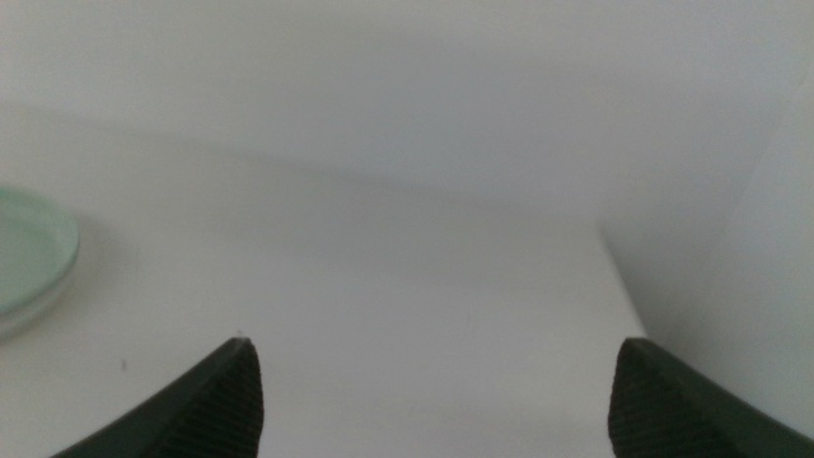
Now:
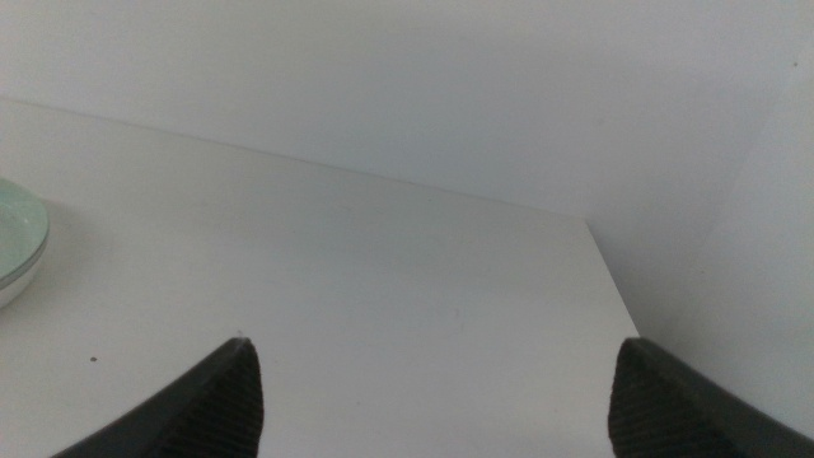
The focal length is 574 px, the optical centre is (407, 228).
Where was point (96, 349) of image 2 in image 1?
[126, 355]
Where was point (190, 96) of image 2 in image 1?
[209, 104]
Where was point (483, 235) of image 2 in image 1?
[494, 239]
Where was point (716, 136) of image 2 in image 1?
[725, 139]
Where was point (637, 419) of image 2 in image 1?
on the gripper
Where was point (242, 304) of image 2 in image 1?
[262, 310]
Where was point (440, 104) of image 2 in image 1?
[451, 110]
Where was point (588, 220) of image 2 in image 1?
[598, 222]
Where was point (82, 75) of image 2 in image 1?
[105, 85]
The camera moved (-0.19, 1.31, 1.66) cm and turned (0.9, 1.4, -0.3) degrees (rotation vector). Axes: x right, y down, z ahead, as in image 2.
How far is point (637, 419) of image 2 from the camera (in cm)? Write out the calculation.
Same point in image 1: it moves with the camera, so can't triangulate
Depth ≈ 10.6 cm
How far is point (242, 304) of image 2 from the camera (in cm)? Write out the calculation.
Same point in image 1: (262, 310)
Lens distortion: small
Without the rotation = (262, 310) rotated by (-0.9, -1.4, 0.3) degrees = (246, 319)
Shift in y = 319 − 304 = 15 px
Pixels from centre = 319 − 228 = 91 px
Depth = (focal length × move down − pixels from centre × move ahead) / shift = (574 × 1.31 − 91 × 1.66) / 15 = (751.94 − 151.06) / 15 = 600.88 / 15 = 40.1 cm
